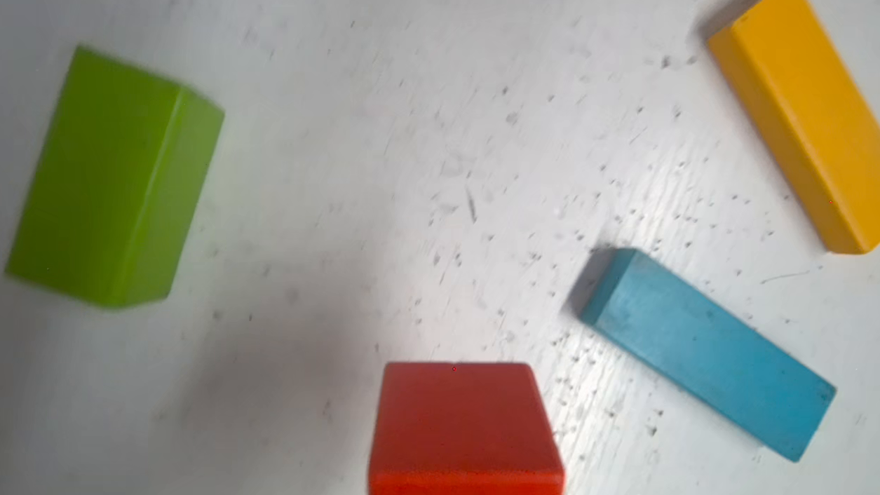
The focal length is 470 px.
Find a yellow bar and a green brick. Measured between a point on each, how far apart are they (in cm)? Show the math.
Yellow bar: at (777, 59), depth ≈ 16.1 cm
Green brick: at (132, 134), depth ≈ 12.6 cm
Difference in the image plane ≈ 19.8 cm
Depth difference = 16.1 - 12.6 = 3.5 cm
Distance = sqrt(difference in the image plane^2 + depth difference^2) = sqrt(19.8^2 + 3.5^2) = 20.1 cm
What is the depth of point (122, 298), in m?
0.13
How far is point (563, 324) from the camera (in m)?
0.17
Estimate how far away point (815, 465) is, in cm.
18.4
